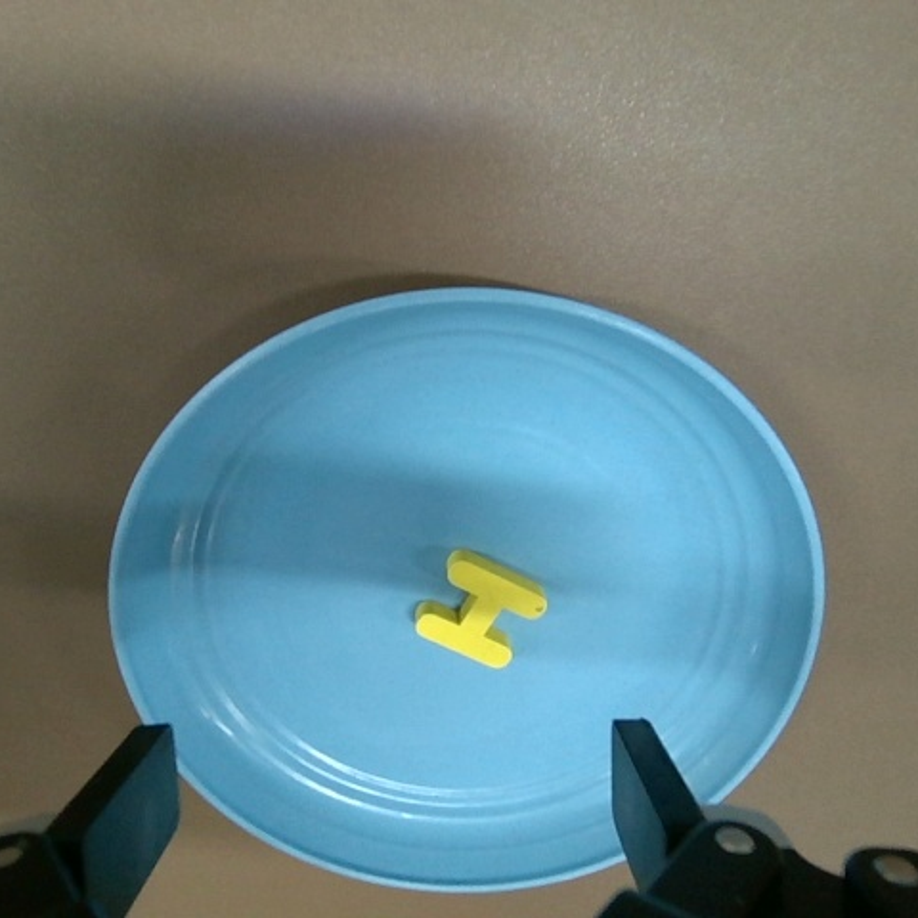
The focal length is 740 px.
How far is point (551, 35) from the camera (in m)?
0.171
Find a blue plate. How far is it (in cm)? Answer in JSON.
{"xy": [530, 431], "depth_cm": 20.3}
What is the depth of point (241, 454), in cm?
20.3
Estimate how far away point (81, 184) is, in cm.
18.3
